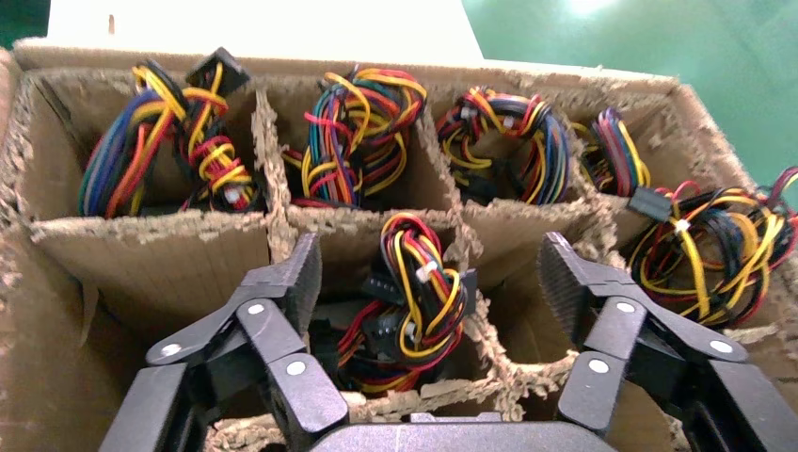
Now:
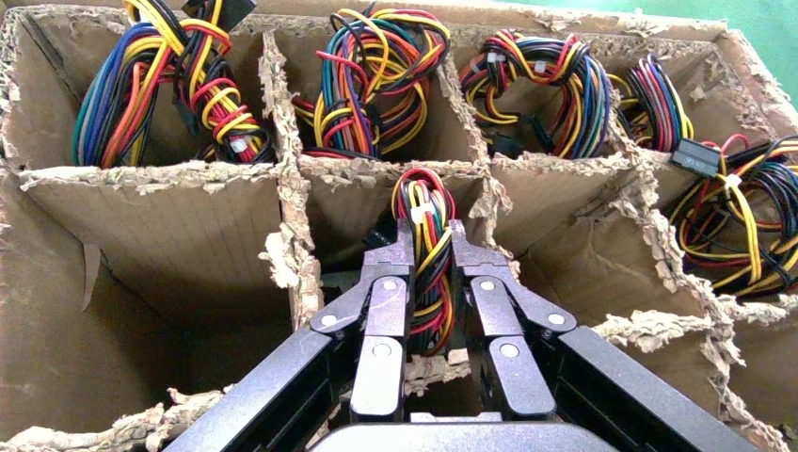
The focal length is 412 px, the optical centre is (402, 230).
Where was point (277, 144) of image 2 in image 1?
[267, 194]
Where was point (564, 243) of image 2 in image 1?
[535, 278]
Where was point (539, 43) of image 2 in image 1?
[507, 103]
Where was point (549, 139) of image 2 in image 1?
[519, 184]
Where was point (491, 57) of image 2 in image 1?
[465, 112]
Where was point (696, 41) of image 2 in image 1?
[653, 95]
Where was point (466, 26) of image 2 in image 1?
[442, 83]
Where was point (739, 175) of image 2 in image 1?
[688, 220]
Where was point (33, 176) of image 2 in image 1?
[42, 227]
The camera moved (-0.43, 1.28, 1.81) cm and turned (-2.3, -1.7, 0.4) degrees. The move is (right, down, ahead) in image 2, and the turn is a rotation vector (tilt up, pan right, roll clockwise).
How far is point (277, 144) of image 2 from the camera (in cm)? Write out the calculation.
In image 1: (267, 194)
Lens distortion: small
Without the rotation = (267, 194) rotated by (2.3, 1.7, -0.4) degrees = (280, 179)
Parallax in y = 179 − 144 = 35 px
Pixels from centre = 179 − 230 = -51 px
Depth = (focal length × move down − pixels from centre × move ahead) ÷ parallax = (412 × 1.28 − (-51) × 1.81) ÷ 35 = (527.36 − (-92.31)) ÷ 35 = 619.67 ÷ 35 = 17.7 cm
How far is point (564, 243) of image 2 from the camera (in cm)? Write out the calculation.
In image 1: (535, 278)
Lens distortion: small
Without the rotation = (535, 278) rotated by (2.3, 1.7, -0.4) degrees = (548, 261)
Parallax in y = 261 − 243 = 18 px
Pixels from centre = 261 − 230 = 31 px
Depth = (focal length × move down − pixels from centre × move ahead) ÷ parallax = (412 × 1.28 − 31 × 1.81) ÷ 18 = (527.36 − 56.11) ÷ 18 = 471.25 ÷ 18 = 26.2 cm
